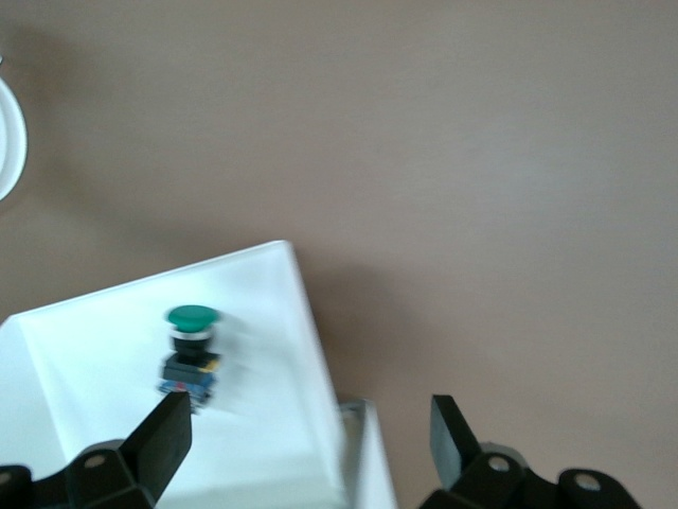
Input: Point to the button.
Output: x=191, y=350
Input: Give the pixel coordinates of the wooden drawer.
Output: Not in frame
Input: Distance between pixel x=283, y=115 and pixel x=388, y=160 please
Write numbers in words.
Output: Eleven centimetres
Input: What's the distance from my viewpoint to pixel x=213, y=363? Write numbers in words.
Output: Thirty-five centimetres
